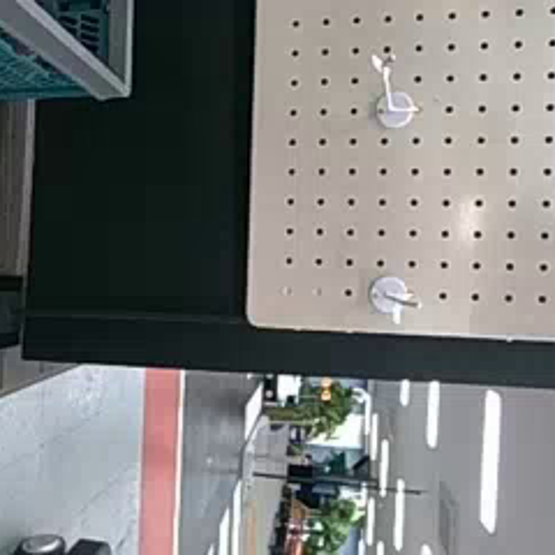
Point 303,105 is 0.307 m above the floor.
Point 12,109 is 0.000 m above the floor.
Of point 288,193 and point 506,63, point 288,193 is lower.
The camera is 0.334 m above the floor.
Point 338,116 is 0.341 m above the floor.
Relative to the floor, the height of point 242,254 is 0.248 m.
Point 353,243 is 0.358 m above the floor.
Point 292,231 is 0.298 m above the floor.
